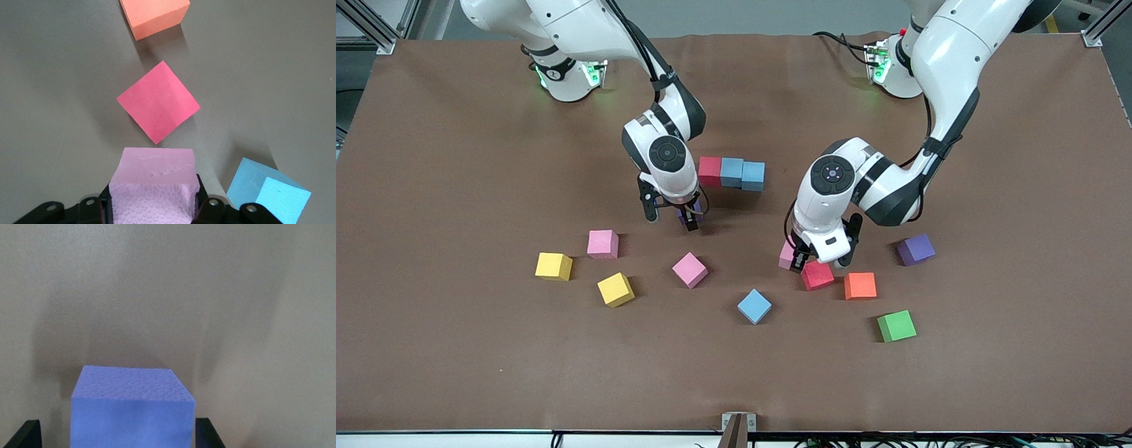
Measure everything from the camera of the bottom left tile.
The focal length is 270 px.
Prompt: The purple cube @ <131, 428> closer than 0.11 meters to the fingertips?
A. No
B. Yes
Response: B.

